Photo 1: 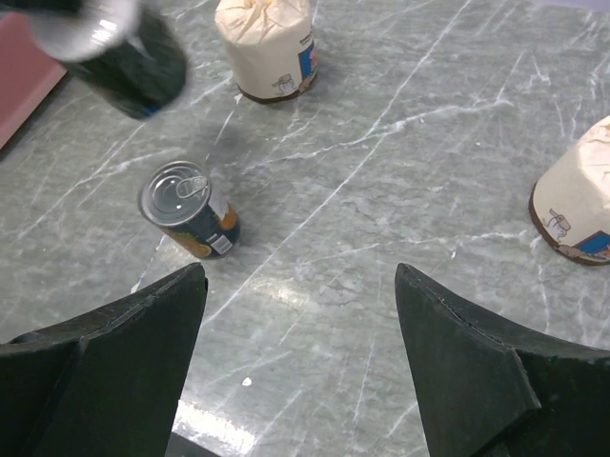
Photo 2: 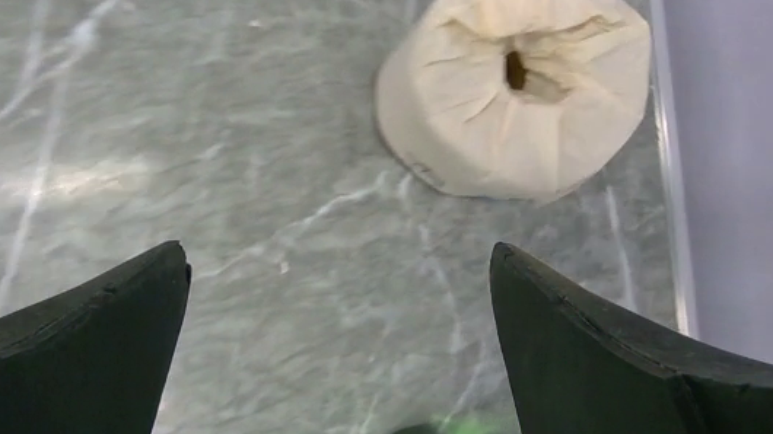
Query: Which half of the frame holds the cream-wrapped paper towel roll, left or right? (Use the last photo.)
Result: right
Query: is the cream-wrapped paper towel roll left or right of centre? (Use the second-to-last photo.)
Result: right
